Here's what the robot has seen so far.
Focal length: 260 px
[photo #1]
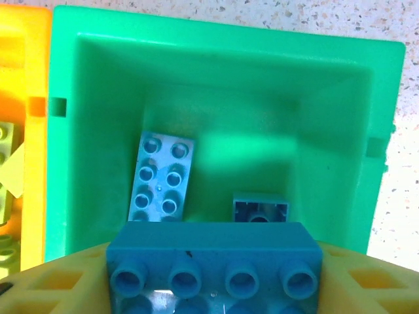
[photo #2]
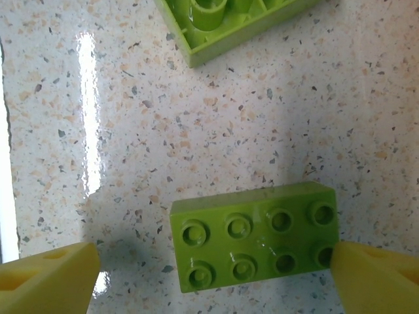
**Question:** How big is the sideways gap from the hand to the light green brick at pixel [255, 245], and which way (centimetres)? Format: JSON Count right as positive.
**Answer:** {"right_cm": 1.6}

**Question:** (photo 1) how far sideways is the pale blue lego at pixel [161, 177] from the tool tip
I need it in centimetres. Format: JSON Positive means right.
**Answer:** {"right_cm": -3.0}

